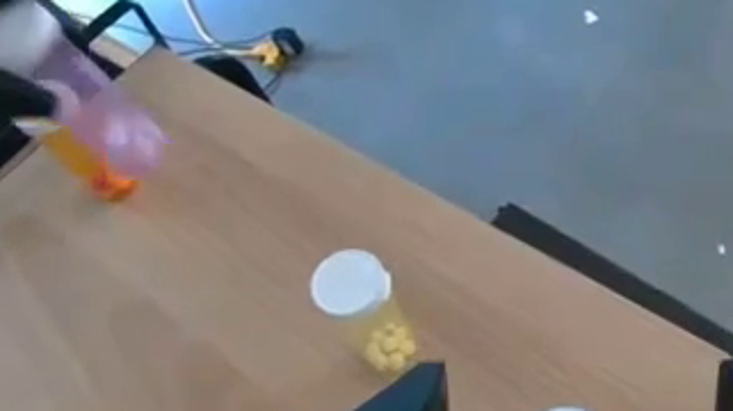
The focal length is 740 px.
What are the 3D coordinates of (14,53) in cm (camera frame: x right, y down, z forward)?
(-10.6, -4.6, 26.1)

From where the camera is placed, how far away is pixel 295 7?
2.115 metres

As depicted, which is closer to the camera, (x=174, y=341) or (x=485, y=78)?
(x=174, y=341)

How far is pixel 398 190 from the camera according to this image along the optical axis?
363mm

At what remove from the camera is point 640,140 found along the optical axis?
1.540 m

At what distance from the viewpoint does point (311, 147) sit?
39.4 cm

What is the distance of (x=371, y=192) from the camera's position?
1.205 feet

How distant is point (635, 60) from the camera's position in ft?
5.471

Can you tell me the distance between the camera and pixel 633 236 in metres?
1.414

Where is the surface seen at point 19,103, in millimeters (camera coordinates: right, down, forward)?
(-109, -32, 271)

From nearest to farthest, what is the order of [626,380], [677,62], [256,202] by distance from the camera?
[626,380] < [256,202] < [677,62]

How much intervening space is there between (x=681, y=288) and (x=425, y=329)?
1.157 meters

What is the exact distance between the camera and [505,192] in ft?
5.146

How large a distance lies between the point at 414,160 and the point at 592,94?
17.06 inches

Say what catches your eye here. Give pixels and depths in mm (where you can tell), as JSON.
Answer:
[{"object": "pink bottle", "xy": [110, 122], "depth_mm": 292}, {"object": "orange bottle", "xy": [115, 188]}]

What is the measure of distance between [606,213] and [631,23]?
55.2 cm

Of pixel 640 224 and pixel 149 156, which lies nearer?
pixel 149 156

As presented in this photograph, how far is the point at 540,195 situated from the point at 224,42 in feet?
3.291
